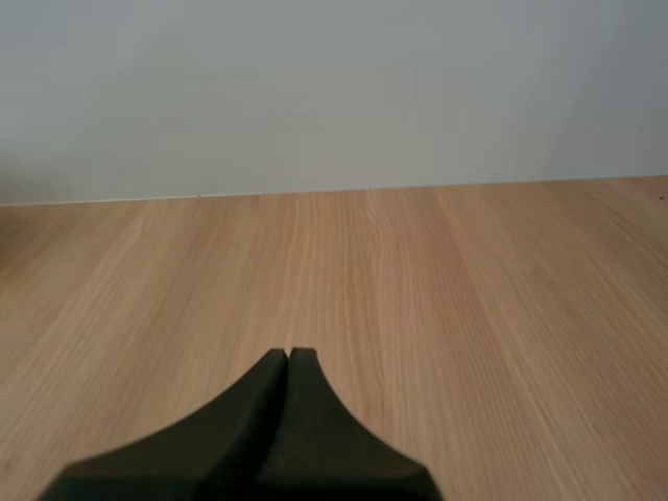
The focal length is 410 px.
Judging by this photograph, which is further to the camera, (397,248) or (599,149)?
(599,149)

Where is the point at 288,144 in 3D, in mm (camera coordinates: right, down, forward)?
(-54, -124, 454)

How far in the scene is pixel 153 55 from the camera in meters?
0.39

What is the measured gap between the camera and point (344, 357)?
288mm

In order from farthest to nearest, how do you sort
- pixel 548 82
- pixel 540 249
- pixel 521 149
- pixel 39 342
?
pixel 521 149
pixel 548 82
pixel 540 249
pixel 39 342

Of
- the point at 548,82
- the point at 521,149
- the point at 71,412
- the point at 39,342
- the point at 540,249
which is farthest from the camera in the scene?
the point at 521,149

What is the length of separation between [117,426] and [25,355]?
114mm

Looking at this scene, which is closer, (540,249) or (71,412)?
(71,412)

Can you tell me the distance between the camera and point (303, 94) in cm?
41.9

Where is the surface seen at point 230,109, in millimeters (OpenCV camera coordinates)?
(-113, -155, 428)

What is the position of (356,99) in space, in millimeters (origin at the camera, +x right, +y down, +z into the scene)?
(21, -163, 424)

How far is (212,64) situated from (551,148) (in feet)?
1.26

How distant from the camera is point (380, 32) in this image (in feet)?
1.26

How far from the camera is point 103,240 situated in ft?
1.40

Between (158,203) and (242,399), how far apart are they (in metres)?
0.46

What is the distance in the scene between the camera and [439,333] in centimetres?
30.1

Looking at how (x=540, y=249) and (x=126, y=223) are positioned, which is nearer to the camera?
(x=540, y=249)

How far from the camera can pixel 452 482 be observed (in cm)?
21.5

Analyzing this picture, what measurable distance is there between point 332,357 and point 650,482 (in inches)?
7.50

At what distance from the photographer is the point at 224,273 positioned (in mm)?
373

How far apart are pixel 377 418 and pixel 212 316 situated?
15.7 cm

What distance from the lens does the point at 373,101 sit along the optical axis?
1.396 ft

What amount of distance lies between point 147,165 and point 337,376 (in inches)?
13.69
